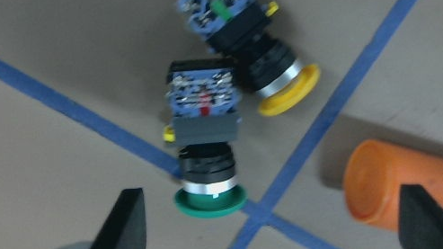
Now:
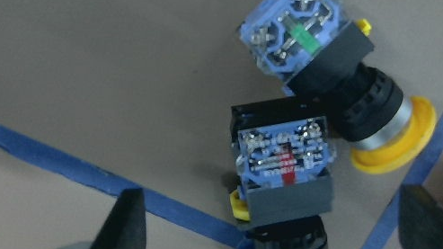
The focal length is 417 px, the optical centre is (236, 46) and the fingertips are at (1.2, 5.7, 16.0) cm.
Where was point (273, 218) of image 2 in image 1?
[191, 141]
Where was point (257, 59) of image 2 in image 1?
[184, 22]
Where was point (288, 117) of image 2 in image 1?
[208, 66]
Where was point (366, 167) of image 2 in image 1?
[265, 111]
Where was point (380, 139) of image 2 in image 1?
[274, 89]
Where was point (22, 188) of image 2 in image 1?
[8, 107]
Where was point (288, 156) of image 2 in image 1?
[205, 95]
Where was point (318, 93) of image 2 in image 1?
[231, 51]
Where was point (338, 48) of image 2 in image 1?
[244, 17]
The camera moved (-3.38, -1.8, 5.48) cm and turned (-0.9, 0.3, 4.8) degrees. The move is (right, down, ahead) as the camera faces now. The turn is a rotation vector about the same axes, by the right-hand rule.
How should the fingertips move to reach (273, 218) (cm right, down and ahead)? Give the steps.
In image 1: (191, 141)
Lens distortion: small
Without the rotation = (191, 141) rotated by (0.9, -0.3, -4.8) degrees = (197, 138)
Shift in y = 138 − 218 = -80 px
Pixels from centre = 138 − 46 = 92 px
Depth = (focal length × move down − pixels from centre × move ahead) ÷ shift = (417 × (-1.8) − 92 × 5.48) ÷ (-80) = (-750.6 − 504.16) ÷ (-80) = -1254.76 ÷ (-80) = 15.7 cm
Right of the camera = (x − centre x) × depth ÷ focal length = (273 − 236) × 15.7 ÷ 417 = 1.4 cm
Down from the camera = (y − centre y) × depth ÷ focal length = (218 − 46) × 15.7 ÷ 417 = 6.5 cm
Offset = (right, down, depth) − fingertips = (1.4, 6.5, 15.7) − (1.2, 5.7, 16.0) = (0.2, 0.8, -0.3) cm
Would the fingertips close on that exact spot? yes
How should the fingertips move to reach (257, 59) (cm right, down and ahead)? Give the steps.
In image 1: (184, 22)
Lens distortion: small
Without the rotation = (184, 22) rotated by (0.9, -0.3, -4.8) degrees = (180, 20)
Shift in x = 180 − 257 = -77 px
Pixels from centre = 180 − 236 = -56 px
Depth = (focal length × move right − pixels from centre × move ahead) ÷ shift = (417 × (-3.38) − (-56) × 5.48) ÷ (-77) = (-1409.46 − (-306.88)) ÷ (-77) = -1102.58 ÷ (-77) = 14.3 cm
Right of the camera = (x − centre x) × depth ÷ focal length = (257 − 236) × 14.3 ÷ 417 = 0.7 cm
Down from the camera = (y − centre y) × depth ÷ focal length = (59 − 46) × 14.3 ÷ 417 = 0.4 cm
Offset = (right, down, depth) − fingertips = (0.7, 0.4, 14.3) − (1.2, 5.7, 16.0) = (-0.5, -5.3, -1.7) cm
Would the fingertips close on that exact spot? no
